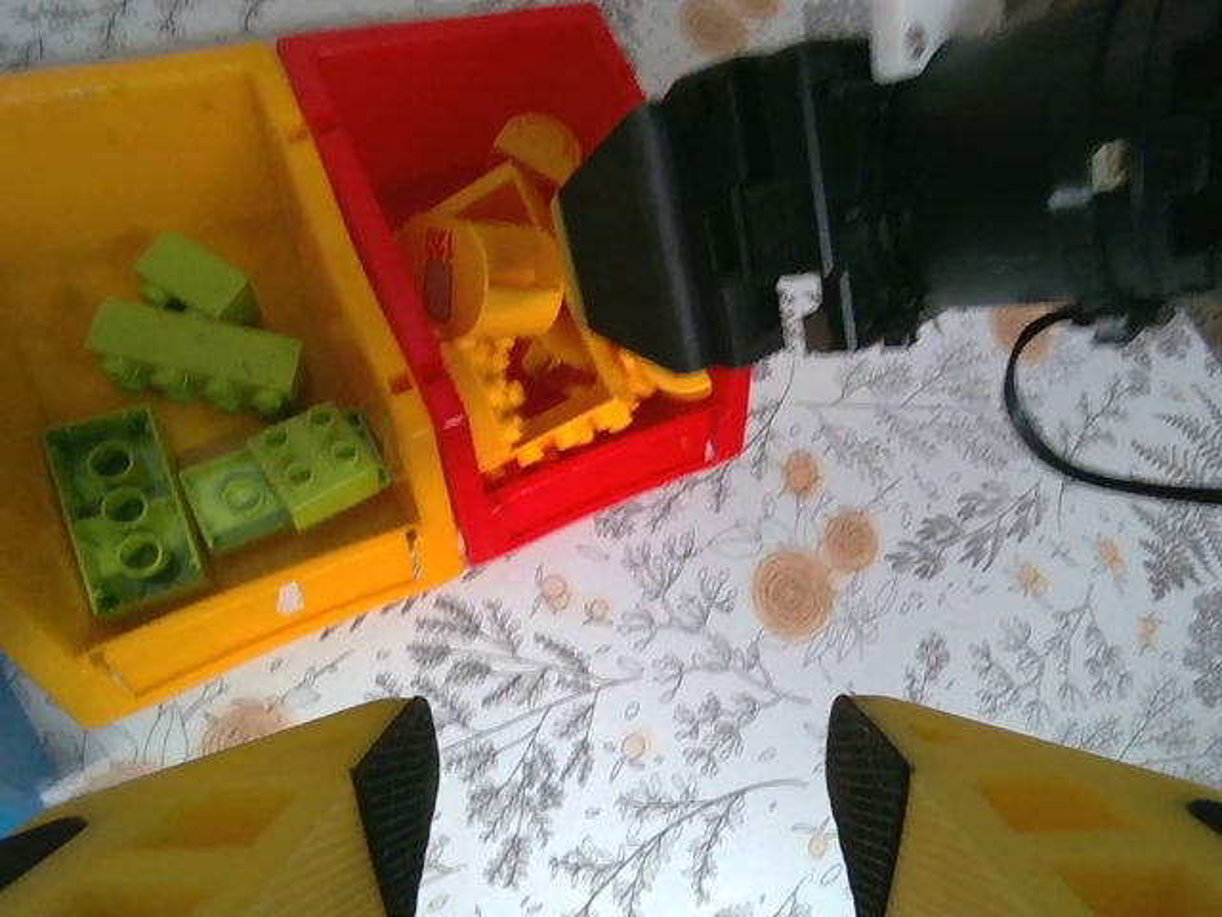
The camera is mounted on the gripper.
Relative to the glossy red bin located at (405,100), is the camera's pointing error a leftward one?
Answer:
no
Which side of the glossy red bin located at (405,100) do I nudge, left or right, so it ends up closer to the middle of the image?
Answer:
left
